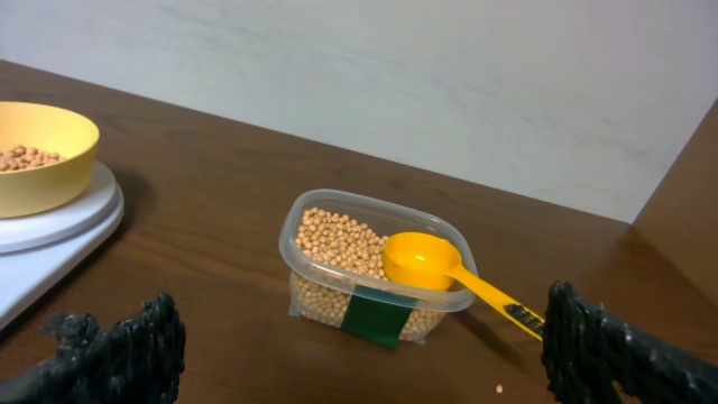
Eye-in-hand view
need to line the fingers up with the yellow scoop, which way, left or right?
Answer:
right
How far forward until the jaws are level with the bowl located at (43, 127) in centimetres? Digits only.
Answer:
23.9
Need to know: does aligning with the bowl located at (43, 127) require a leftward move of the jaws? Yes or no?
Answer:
yes
